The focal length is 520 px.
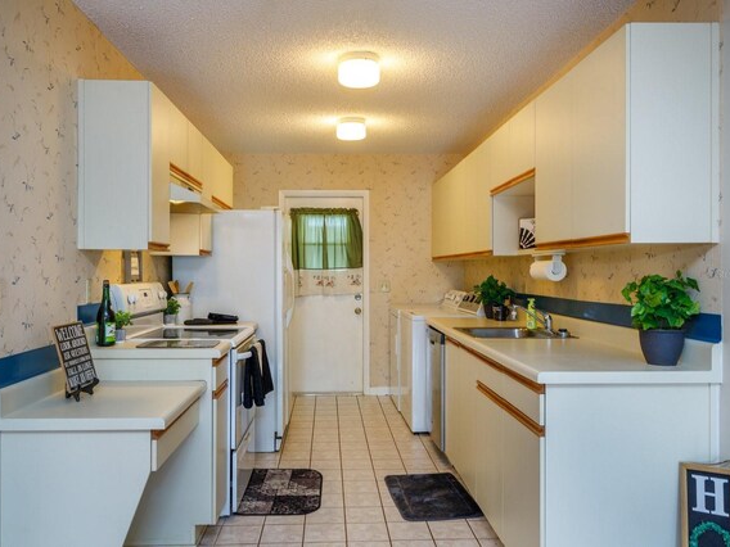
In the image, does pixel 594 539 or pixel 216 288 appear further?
pixel 216 288

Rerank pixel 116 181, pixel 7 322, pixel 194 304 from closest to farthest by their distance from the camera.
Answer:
1. pixel 7 322
2. pixel 116 181
3. pixel 194 304

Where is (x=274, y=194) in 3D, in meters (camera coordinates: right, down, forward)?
(-0.87, -0.76, 4.99)

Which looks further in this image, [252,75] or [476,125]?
[476,125]

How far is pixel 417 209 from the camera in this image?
5103 millimetres

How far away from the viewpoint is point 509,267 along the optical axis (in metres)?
3.92

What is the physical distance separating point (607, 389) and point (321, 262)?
3525 mm

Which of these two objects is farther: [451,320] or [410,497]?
[451,320]

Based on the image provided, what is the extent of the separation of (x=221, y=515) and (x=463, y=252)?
2357 mm

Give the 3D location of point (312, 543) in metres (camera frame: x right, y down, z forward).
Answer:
(-0.24, 1.22, 2.36)

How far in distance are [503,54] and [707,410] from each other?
193 cm

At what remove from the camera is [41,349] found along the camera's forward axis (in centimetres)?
193

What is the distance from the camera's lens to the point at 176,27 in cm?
241

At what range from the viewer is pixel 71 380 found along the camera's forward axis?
1.88m

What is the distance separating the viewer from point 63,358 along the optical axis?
1.87 metres

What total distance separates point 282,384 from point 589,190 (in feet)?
7.84

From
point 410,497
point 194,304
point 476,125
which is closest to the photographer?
point 410,497

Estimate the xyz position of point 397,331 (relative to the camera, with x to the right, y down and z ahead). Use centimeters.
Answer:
(28, 50, 450)

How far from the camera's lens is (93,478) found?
164 cm

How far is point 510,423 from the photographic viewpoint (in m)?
2.08

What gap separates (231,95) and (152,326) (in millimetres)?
1543

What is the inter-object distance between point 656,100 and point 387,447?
271 centimetres

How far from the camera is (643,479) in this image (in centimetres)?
179
